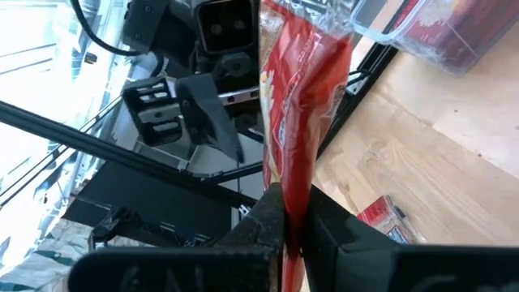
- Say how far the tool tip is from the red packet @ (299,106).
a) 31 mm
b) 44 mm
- b
